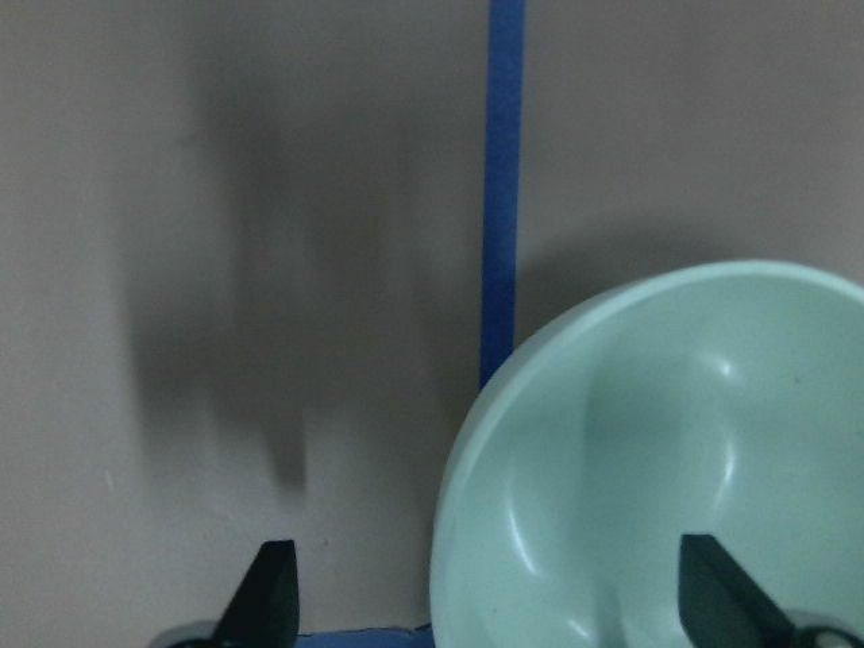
is the gripper right of the green bowl at (691, 401)
Answer: No.
How far ahead, along the approach direction, is the green bowl at (691, 401) from the gripper fingers?
Answer: 32 mm.
Teleop question: on the wrist feed, do I drive up or down to aim at the green bowl at (691, 401)?
Answer: Up.
